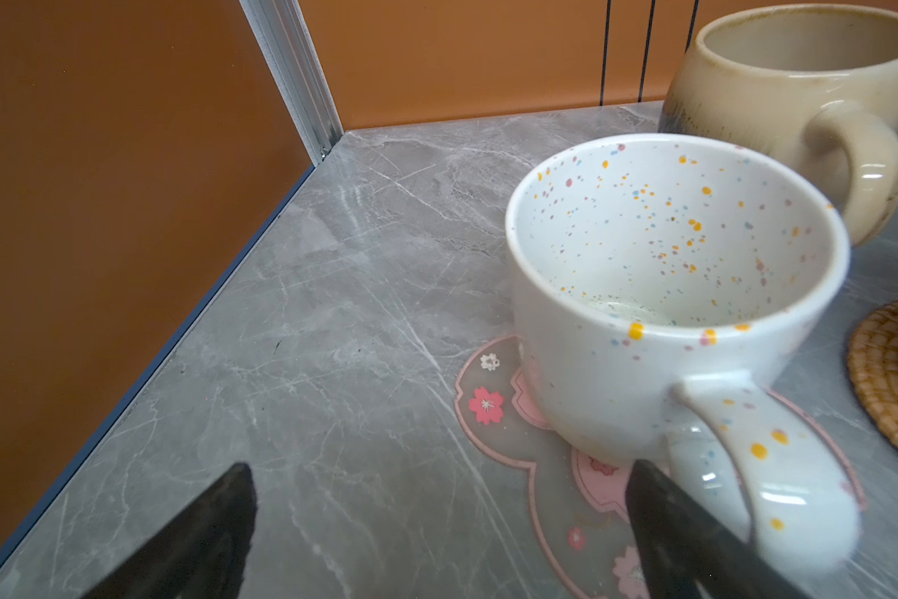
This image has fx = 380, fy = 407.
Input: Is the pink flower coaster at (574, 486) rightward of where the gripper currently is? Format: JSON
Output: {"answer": true}
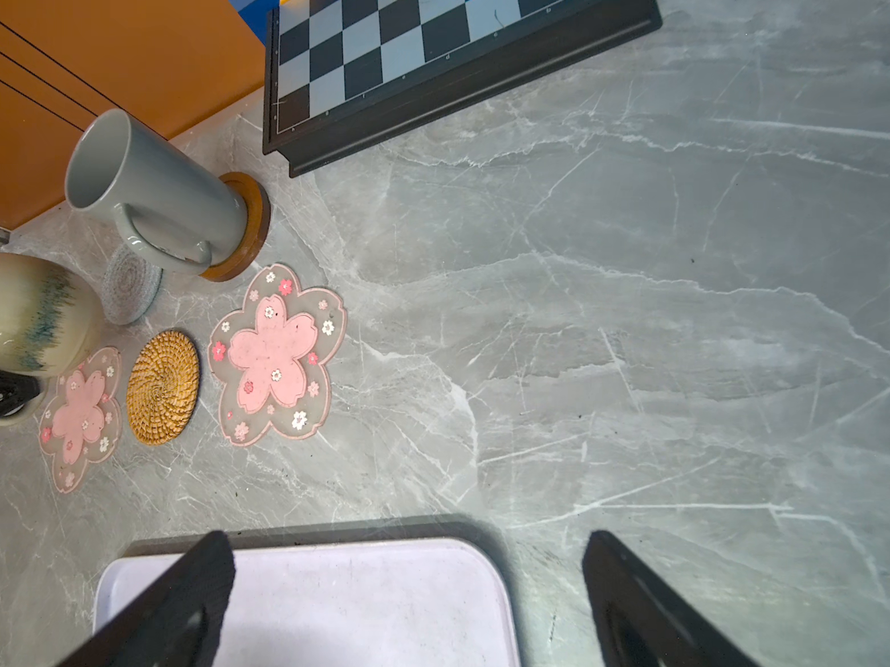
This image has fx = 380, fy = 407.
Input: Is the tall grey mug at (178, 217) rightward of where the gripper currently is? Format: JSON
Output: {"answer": false}
